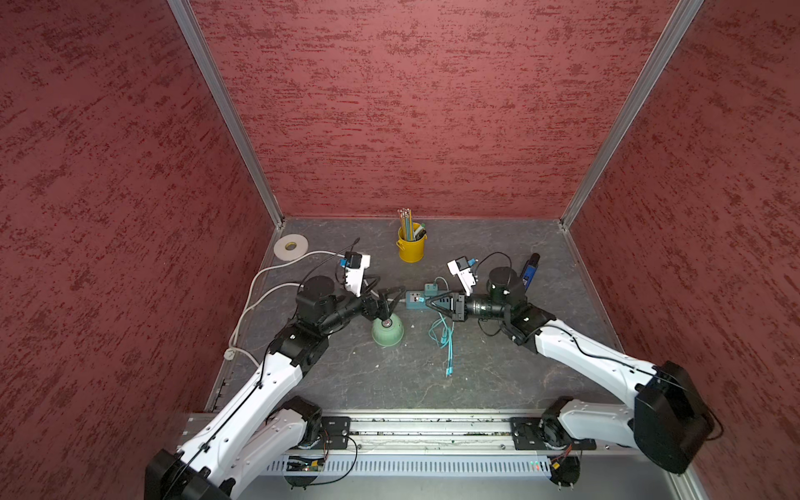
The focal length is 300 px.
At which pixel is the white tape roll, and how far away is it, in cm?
(284, 250), 112.0 cm
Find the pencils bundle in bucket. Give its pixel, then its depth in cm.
(407, 235), 104.2 cm
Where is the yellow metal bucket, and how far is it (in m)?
(411, 251), 1.061 m
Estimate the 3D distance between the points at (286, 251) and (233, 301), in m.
0.245
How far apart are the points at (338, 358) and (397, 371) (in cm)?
17.5
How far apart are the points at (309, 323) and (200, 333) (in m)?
0.457
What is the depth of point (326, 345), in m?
0.583
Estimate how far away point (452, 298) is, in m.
0.702
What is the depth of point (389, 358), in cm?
87.9
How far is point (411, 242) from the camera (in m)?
1.030
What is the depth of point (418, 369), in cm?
86.0
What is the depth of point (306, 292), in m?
0.548
